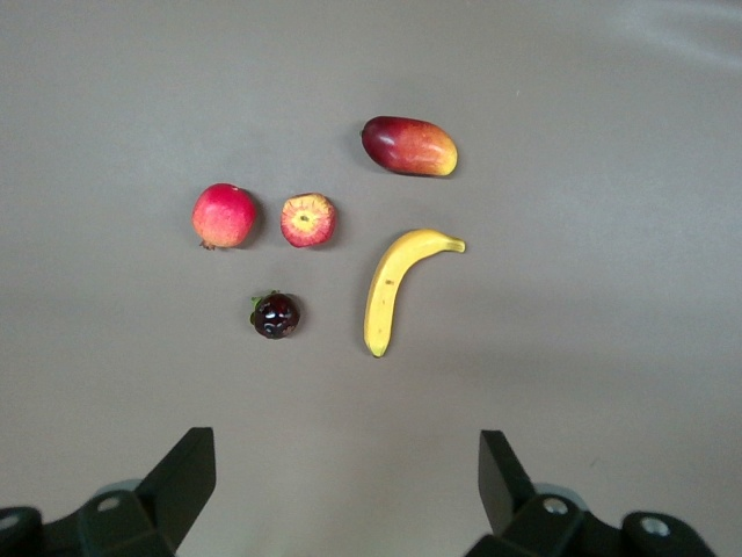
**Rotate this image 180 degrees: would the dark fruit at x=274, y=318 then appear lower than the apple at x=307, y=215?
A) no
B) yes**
A)

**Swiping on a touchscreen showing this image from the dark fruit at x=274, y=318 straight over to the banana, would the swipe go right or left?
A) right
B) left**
A)

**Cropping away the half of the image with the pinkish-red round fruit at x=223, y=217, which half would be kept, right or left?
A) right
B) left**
A)

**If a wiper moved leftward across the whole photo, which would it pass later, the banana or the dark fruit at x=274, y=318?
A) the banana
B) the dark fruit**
B)

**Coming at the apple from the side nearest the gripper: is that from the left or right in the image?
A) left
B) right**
B)

